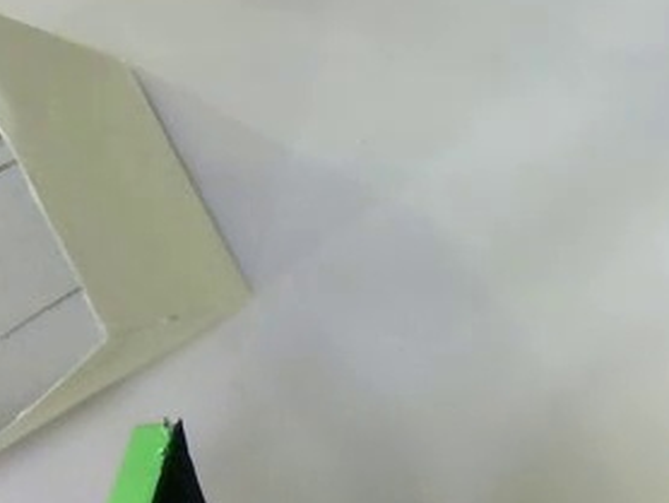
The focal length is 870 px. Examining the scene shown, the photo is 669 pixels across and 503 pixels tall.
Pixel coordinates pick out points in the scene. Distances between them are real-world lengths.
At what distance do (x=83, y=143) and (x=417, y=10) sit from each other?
10.3cm

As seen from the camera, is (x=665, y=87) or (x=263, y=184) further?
(x=263, y=184)

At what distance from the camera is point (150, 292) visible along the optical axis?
0.599ft

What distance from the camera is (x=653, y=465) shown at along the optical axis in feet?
0.736

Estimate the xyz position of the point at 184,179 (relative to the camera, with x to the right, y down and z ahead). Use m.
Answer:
(-0.043, -0.020, 0.245)

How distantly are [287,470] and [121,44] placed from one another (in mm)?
136

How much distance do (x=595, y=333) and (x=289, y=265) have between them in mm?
86

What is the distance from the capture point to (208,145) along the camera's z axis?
0.250 metres

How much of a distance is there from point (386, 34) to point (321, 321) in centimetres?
8.2

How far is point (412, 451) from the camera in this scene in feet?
0.779

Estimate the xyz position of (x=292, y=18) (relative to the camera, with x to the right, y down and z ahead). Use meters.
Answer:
(-0.013, -0.067, 0.245)

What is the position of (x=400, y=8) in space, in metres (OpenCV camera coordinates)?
(0.018, -0.068, 0.239)

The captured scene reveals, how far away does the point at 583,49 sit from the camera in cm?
22.9

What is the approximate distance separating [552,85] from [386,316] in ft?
0.256

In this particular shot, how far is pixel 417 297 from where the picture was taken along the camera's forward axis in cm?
23.8

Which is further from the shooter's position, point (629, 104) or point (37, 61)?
point (629, 104)

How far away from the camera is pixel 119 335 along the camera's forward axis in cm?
16.2

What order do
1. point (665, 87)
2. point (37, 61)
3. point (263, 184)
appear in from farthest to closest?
1. point (263, 184)
2. point (665, 87)
3. point (37, 61)

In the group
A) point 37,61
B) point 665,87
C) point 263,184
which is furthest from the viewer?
point 263,184

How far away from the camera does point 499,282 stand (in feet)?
0.765

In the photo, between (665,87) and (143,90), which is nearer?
(665,87)

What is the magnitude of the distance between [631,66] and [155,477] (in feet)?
0.559

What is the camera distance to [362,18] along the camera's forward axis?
241 mm
